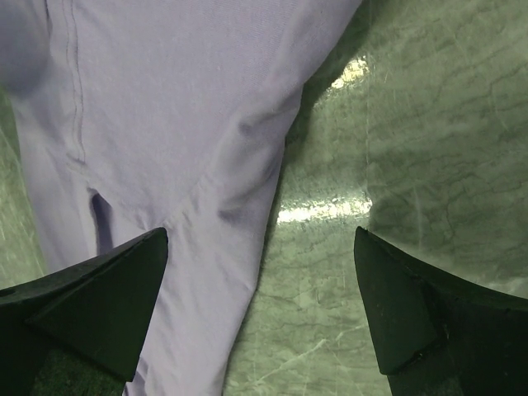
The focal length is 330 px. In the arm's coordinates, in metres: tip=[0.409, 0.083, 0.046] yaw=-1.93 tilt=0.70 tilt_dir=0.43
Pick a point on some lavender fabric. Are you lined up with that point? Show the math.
Lavender fabric: pixel (157, 106)
Spot straight below the gripper: (292, 210)
Gap right in the image ≈ -0.092 m
Gap up in the image ≈ 0.049 m
Image right, in the arm's axes = (cos(yaw), sin(yaw)) = (cos(-1.93), sin(-1.93)) = (-0.352, -0.936)
Image up, in the arm's axes = (-sin(yaw), cos(yaw)) = (0.936, -0.352)
Move = gap right × image right + gap up × image up = -0.092 × (-0.352, -0.936) + 0.049 × (0.936, -0.352) = (0.078, 0.069) m
New position = tip + move = (0.409, 0.083) + (0.078, 0.069) = (0.487, 0.152) m
Distance to move = √(0.078² + 0.069²) = 0.104 m
Lined up (within 0.02 m)? 0.104 ≥ 0.02, so no
